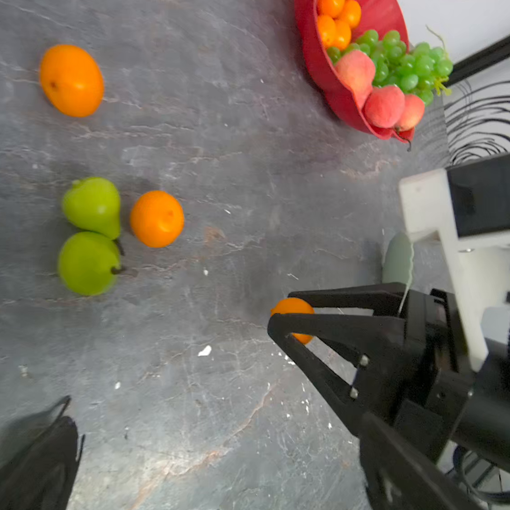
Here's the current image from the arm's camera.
I wonder which is closer to the gripper fingertips, the small orange at (293, 305) or the smooth round orange at (70, 75).

small orange

